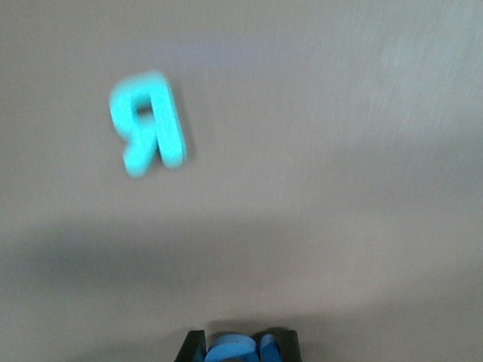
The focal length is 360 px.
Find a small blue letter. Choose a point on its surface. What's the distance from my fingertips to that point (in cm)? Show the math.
Where the fingertips would meet: pixel (242, 347), depth ≈ 16.4 cm
Small blue letter: pixel (145, 90), depth ≈ 14.4 cm
Ahead = object depth - fingertip depth = 14.4 - 16.4 = -2.0 cm
Right of the fingertips ≈ -3.8 cm
Down from the fingertips ≈ -11.1 cm
Distance = √(ahead² + right² + down²) = √((-2.0)² + (-3.8)² + (-11.1)²) = 11.9 cm
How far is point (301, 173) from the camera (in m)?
0.15
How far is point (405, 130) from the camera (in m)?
0.15
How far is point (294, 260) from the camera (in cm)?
16.0
